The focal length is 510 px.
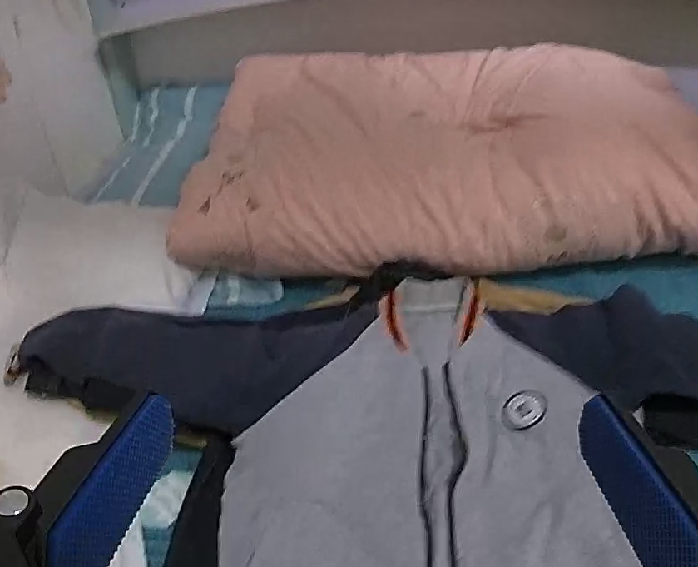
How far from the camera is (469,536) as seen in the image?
439 millimetres

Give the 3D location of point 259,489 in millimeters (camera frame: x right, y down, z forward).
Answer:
(-93, 212, 488)

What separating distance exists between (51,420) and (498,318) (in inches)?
23.55

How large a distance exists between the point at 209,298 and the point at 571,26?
1017mm

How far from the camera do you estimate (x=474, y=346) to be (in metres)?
0.64

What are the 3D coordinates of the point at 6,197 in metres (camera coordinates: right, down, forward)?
(-0.621, -0.142, 0.755)

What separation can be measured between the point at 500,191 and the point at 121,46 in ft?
3.33

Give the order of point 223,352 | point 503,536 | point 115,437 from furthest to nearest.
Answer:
1. point 223,352
2. point 503,536
3. point 115,437

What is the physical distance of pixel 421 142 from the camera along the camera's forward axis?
0.73 metres

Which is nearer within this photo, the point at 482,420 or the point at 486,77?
the point at 482,420

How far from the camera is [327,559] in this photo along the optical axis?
1.403ft

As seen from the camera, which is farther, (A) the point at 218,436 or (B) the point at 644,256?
(B) the point at 644,256

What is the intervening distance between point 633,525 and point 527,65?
89.5 centimetres

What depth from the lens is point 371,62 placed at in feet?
2.97

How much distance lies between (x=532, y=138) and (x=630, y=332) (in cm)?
32.4

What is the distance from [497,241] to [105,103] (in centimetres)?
98.4

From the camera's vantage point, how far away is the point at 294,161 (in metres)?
0.74

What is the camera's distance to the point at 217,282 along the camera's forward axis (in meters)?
0.81

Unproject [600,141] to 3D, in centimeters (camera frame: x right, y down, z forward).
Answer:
(36.8, -20.5, 65.9)

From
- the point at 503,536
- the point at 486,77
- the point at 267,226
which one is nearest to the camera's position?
the point at 503,536

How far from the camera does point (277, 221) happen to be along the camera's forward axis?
0.72 m

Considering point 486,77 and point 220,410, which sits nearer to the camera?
point 220,410

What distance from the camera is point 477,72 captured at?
2.820ft
